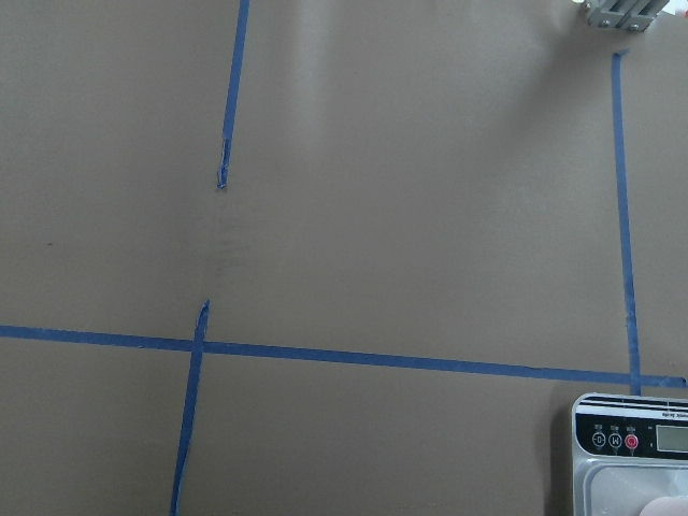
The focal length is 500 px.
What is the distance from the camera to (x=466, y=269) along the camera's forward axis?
1.560 ft

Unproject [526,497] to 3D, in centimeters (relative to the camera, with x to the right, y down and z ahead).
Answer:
(15.9, 20.7, 43.6)

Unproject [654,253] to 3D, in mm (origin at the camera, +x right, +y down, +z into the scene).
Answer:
(307, -7, 493)

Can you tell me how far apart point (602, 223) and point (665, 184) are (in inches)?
3.33

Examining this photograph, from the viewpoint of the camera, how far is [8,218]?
0.454 metres

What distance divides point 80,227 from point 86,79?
0.497ft

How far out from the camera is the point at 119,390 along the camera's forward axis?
0.430m

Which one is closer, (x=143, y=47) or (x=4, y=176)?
(x=4, y=176)

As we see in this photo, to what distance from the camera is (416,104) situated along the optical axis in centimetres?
50.8

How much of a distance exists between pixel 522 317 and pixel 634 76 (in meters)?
0.297

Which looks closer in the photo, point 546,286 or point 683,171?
point 546,286

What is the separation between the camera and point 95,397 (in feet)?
1.402

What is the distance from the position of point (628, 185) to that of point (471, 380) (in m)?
0.259

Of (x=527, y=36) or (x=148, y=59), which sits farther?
(x=527, y=36)

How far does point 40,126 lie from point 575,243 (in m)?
0.529

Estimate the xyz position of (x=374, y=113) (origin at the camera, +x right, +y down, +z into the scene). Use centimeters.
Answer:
(3.1, -14.8, 50.3)

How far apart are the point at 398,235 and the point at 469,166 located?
10.4cm

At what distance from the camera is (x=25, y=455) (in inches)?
16.30

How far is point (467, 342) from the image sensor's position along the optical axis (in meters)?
0.461

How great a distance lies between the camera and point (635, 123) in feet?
1.713

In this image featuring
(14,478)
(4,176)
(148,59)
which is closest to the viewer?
(14,478)

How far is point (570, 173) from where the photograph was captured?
505mm

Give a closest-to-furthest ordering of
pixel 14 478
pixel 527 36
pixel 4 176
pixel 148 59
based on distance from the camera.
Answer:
pixel 14 478 → pixel 4 176 → pixel 148 59 → pixel 527 36
